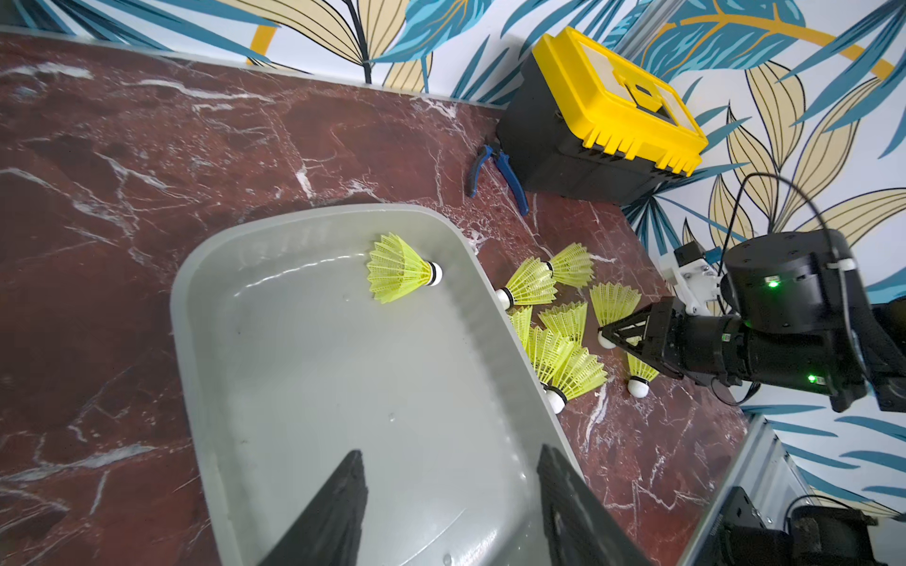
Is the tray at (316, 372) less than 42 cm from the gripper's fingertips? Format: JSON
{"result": true}
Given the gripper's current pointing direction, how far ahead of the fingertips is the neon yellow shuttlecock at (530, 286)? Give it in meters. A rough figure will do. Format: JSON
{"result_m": 0.29}
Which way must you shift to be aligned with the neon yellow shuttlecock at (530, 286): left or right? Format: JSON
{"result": "right"}
